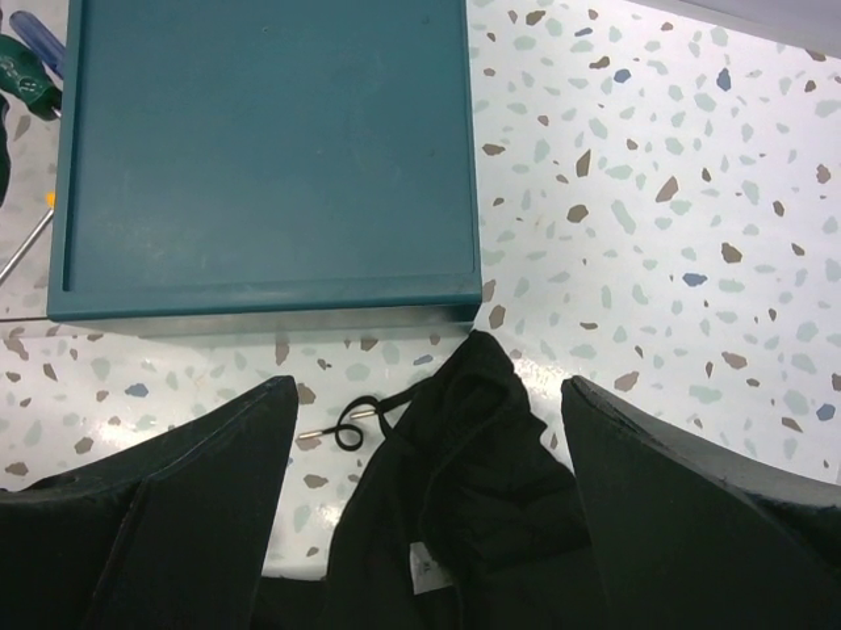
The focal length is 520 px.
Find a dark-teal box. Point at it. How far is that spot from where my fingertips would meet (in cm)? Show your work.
Where the fingertips would meet: pixel (426, 385), depth: about 14.9 cm
Dark-teal box: pixel (267, 156), depth: about 28.1 cm
Ahead = object depth - fingertip depth = 28.1 - 14.9 = 13.2 cm
Right of the fingertips: about -8.8 cm
Down from the fingertips: about -10.9 cm
Distance = sqrt(ahead^2 + right^2 + down^2) = sqrt(13.2^2 + (-8.8)^2 + (-10.9)^2) = 19.2 cm
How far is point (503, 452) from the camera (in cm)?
37.1
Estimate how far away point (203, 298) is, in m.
0.269
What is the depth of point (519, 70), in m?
0.456
